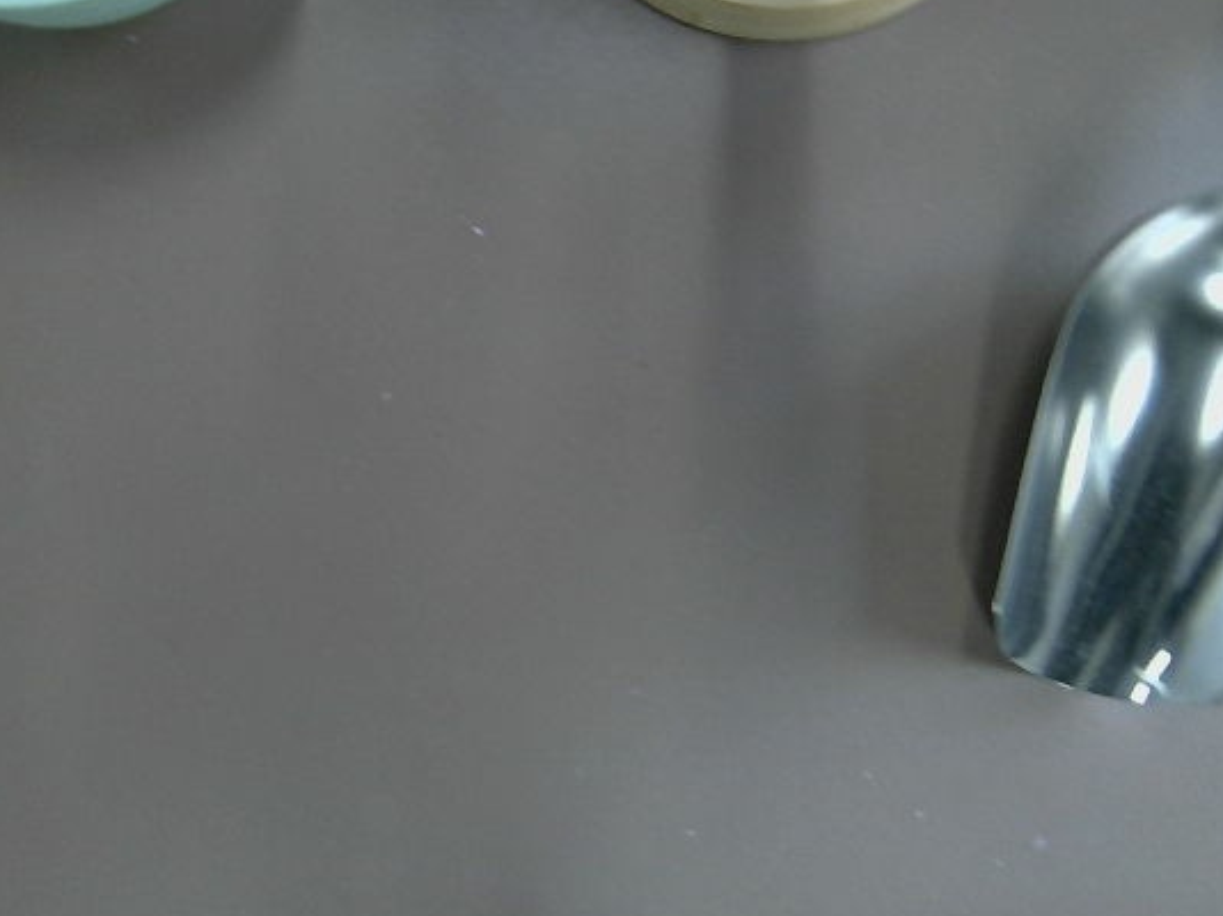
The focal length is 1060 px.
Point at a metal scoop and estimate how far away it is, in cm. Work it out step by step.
Position in the image: (1137, 569)
Opposite edges: (1131, 232), (1131, 699)
Size in the image = 699 - 232 = 467 px
Physical size ≈ 12.9 cm
Depth = focal length × physical size / size in the image = 1060 × 12.9 / 467 = 29.3 cm
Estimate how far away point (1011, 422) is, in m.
0.315
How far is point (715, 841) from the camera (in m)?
0.311
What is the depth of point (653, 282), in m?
0.320
